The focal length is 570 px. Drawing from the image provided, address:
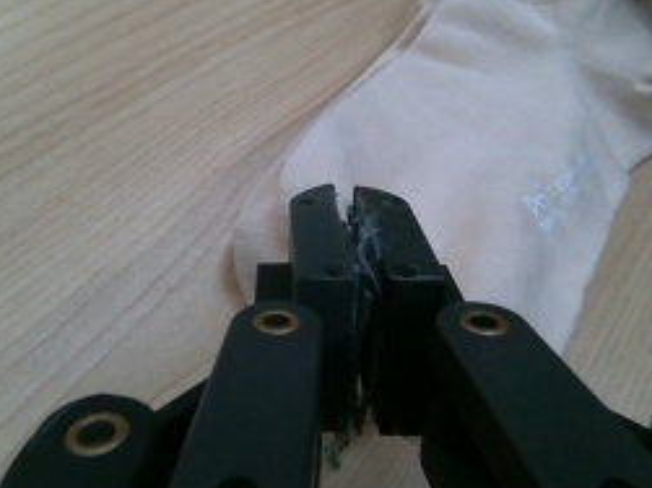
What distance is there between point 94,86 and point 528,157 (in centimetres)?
12.2

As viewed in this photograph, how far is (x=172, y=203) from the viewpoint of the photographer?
0.134m

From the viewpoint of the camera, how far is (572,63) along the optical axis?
0.619 feet

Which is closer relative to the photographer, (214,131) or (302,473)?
(302,473)

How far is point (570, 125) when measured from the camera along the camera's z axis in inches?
6.87

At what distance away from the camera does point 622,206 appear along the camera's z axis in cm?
18.3

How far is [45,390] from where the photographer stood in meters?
0.106

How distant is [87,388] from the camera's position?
109mm

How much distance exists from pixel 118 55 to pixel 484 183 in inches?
4.14

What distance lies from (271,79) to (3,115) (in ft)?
0.238

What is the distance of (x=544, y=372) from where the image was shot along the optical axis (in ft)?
0.215

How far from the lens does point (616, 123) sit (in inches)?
7.64

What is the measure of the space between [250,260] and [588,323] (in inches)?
3.75

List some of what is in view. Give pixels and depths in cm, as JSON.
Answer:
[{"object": "sock", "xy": [518, 136], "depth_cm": 16.8}]

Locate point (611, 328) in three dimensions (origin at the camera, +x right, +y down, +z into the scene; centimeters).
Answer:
(7.8, 2.3, 16.0)

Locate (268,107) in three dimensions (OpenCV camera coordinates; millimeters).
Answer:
(-17, -39, 159)

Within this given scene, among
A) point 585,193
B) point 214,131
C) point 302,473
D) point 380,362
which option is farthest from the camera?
point 585,193

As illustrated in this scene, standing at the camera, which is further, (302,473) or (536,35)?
(536,35)
